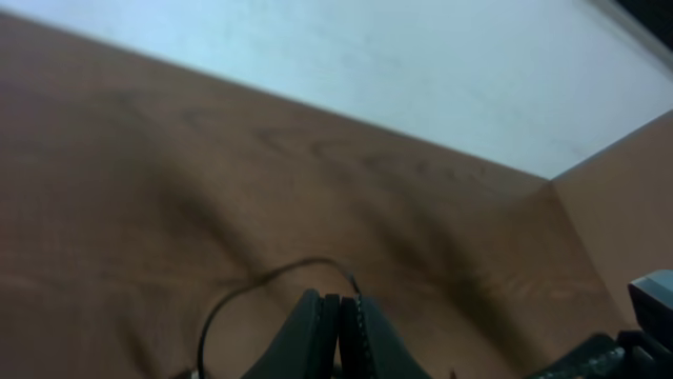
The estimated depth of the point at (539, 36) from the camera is 594 millimeters.
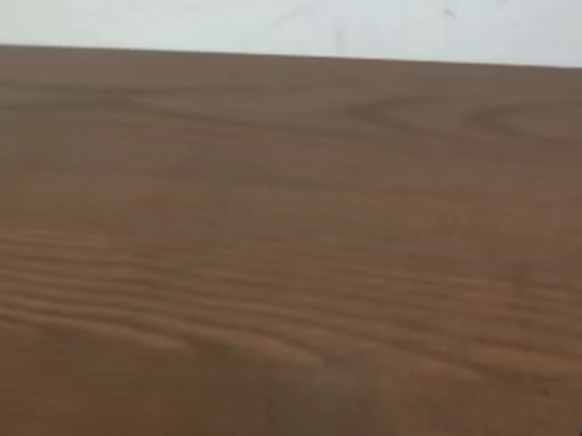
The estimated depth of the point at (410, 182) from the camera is 462 millimeters.
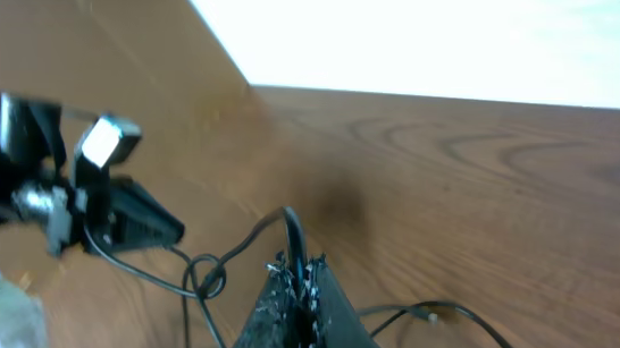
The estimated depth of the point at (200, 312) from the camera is 583 millimeters.
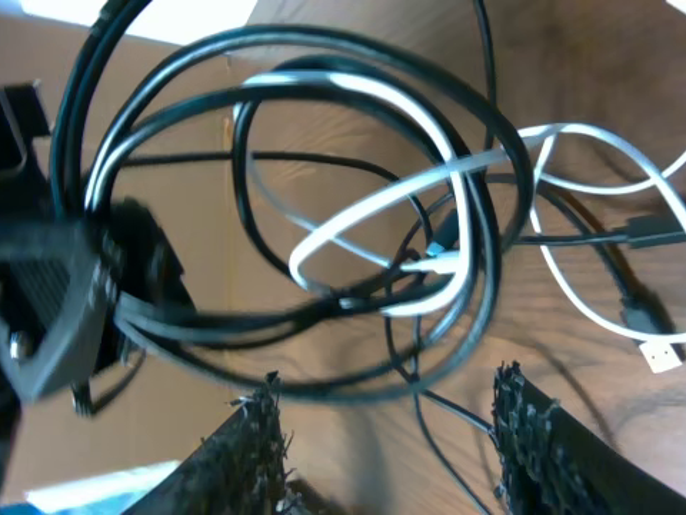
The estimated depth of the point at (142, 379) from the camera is 855 millimeters.
